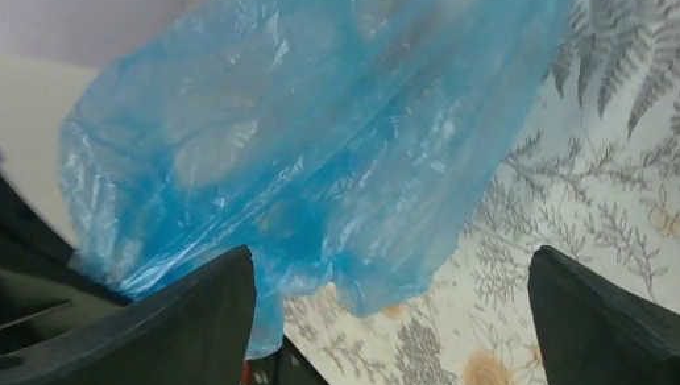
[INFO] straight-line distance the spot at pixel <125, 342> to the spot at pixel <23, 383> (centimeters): 2.2
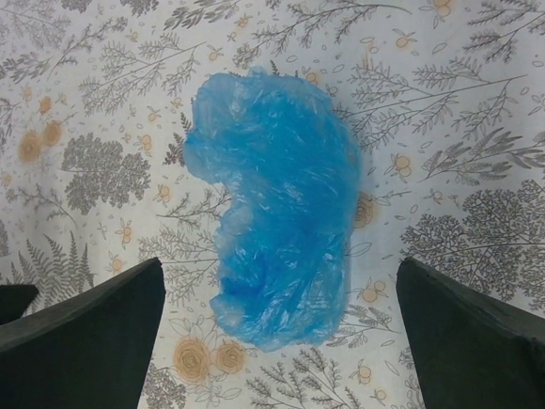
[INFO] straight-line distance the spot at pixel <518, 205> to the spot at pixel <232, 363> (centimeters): 26.3
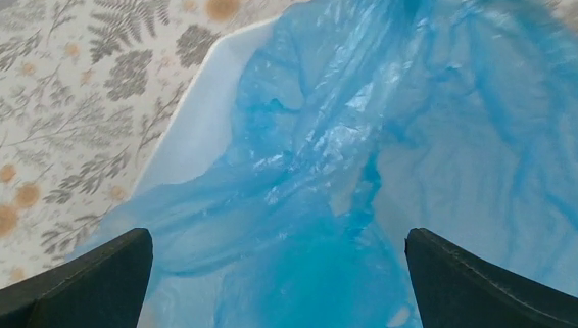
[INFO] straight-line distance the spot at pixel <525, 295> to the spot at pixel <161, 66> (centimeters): 50.2
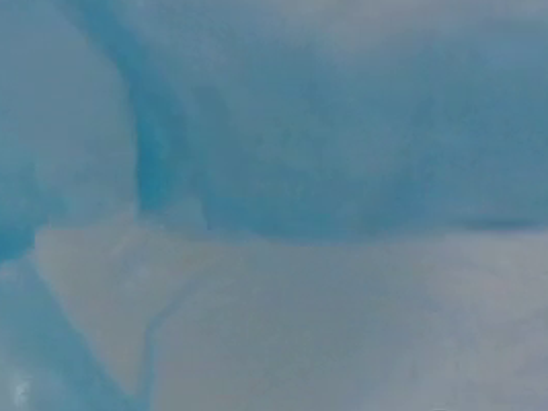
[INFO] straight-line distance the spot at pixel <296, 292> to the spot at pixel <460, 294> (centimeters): 5.5
